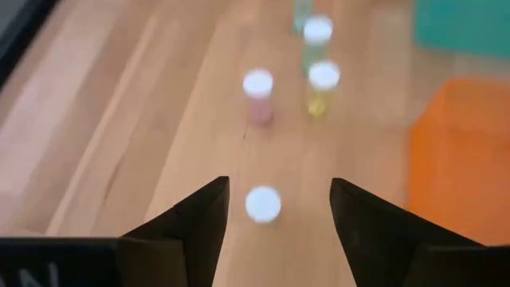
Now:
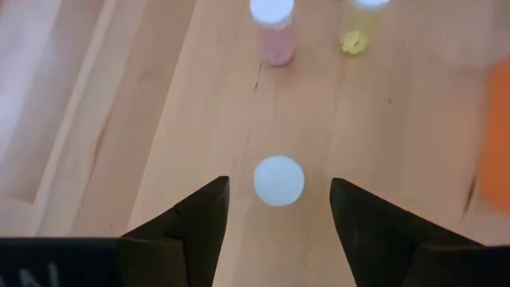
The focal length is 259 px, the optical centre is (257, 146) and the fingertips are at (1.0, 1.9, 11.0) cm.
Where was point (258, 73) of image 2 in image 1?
[245, 128]
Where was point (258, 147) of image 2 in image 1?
[247, 182]
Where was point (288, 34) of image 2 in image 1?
[268, 100]
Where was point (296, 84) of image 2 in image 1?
[275, 137]
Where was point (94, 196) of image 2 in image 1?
[103, 226]
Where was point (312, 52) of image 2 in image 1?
[286, 113]
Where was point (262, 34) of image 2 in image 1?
[250, 100]
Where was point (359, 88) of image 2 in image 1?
[321, 140]
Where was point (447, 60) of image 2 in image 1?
[380, 121]
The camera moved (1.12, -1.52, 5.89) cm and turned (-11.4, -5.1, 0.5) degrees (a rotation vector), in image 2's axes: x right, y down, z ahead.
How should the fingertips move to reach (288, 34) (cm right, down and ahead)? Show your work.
Match in image 1: (268, 100)
Lens distortion: small, but there's too little parallax to triangulate reliably
Estimated depth ≈ 16.7 cm
Right of the camera = (x - centre x) × depth / focal length = (288 - 257) × 16.7 / 259 = 2.0 cm
Down from the camera = (y - centre y) × depth / focal length = (34 - 146) × 16.7 / 259 = -7.2 cm
Offset = (right, down, depth) - fingertips = (2.0, -7.2, 16.7) - (1.0, 1.9, 11.0) = (1.0, -9.1, 5.7) cm
Between the fingers? no
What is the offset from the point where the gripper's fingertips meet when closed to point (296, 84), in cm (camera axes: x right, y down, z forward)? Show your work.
Match in image 1: (275, 137)
Lens distortion: small
With the camera's turn undone = (275, 137) rotated by (11.4, 5.1, -0.5) degrees = (299, 84)
Shift in x = 299 - 296 = 3 px, too small to triangulate
Estimated depth ≈ 20.8 cm
Right of the camera = (x - centre x) × depth / focal length = (296 - 257) × 20.8 / 259 = 3.1 cm
Down from the camera = (y - centre y) × depth / focal length = (84 - 146) × 20.8 / 259 = -5.0 cm
Offset = (right, down, depth) - fingertips = (3.1, -5.0, 20.8) - (1.0, 1.9, 11.0) = (2.1, -6.9, 9.8) cm
Between the fingers? no
